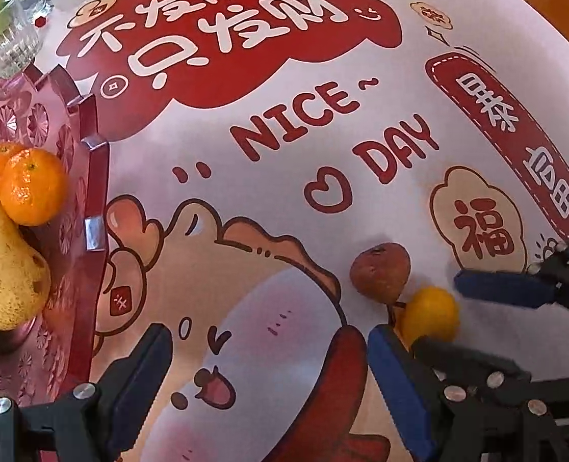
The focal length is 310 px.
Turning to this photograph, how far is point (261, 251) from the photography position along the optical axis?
0.563ft

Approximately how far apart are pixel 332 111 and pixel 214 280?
13.8 cm

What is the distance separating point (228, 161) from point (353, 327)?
123 mm

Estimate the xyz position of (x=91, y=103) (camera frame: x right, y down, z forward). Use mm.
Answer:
(-90, -62, 119)

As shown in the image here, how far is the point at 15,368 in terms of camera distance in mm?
128

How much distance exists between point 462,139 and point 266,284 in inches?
7.22

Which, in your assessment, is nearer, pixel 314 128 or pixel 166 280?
pixel 166 280

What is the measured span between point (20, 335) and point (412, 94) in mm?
334

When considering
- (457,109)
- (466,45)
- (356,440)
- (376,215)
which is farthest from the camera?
(466,45)

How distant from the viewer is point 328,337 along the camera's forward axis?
158mm

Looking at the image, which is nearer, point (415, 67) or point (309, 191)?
point (309, 191)

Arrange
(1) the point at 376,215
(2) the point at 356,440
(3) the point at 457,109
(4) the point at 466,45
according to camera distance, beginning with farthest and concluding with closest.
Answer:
1. (4) the point at 466,45
2. (3) the point at 457,109
3. (1) the point at 376,215
4. (2) the point at 356,440

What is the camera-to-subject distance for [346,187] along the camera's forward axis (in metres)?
0.19

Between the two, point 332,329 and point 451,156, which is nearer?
point 332,329

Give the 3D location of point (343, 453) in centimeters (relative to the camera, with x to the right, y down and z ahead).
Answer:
(3.4, 11.9, 13.6)

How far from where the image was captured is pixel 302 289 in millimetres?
166

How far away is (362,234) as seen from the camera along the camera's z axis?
178mm

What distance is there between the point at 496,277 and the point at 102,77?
324mm

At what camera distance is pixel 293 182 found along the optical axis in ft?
0.61

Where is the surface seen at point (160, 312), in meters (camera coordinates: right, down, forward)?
(-0.067, 0.044, 0.158)

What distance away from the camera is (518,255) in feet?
0.59

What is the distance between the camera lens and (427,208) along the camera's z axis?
186 mm

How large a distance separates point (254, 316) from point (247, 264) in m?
0.03
